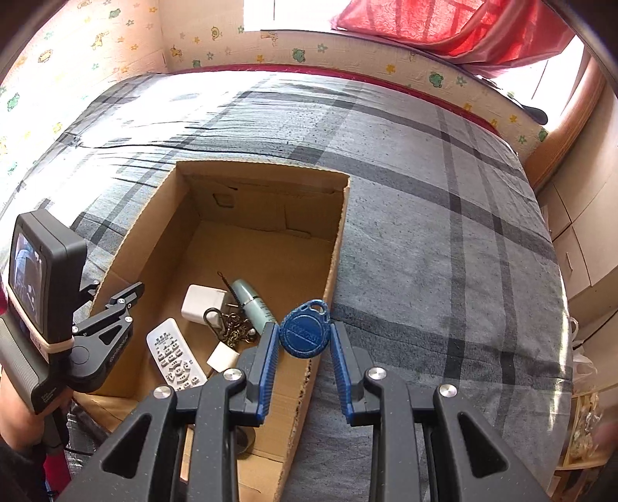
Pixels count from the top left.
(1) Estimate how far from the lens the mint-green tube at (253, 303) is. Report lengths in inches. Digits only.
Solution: 9.8
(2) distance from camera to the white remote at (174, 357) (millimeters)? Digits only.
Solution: 221
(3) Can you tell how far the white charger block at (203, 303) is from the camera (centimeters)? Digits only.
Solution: 24.7
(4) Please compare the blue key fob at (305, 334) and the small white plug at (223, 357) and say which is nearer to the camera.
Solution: blue key fob
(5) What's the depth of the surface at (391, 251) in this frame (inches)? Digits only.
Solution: 12.7
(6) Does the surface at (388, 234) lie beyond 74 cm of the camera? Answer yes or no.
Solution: no
